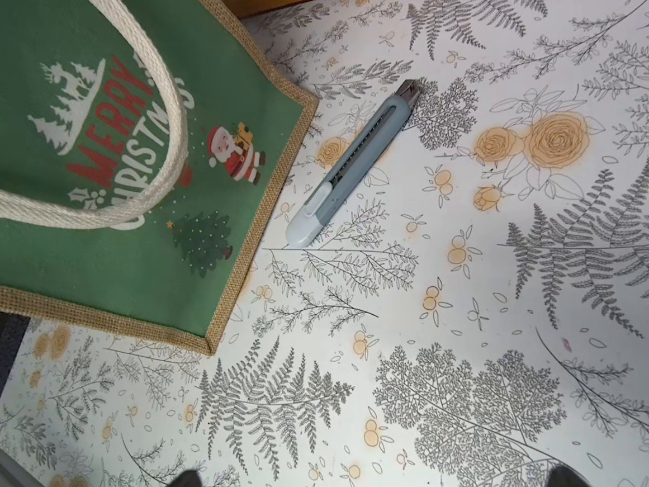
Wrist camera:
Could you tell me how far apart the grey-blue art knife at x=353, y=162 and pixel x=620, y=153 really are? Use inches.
About 7.5 in apart.

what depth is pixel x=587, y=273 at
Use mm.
Roughly 210 mm from the viewpoint.

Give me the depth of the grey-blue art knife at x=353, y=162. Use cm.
32.3 cm from the camera.

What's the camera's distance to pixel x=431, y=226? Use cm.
Roughly 27.6 cm from the viewpoint.

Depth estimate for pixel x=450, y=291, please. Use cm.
It's 25.2 cm away.

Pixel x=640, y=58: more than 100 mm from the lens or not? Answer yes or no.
yes

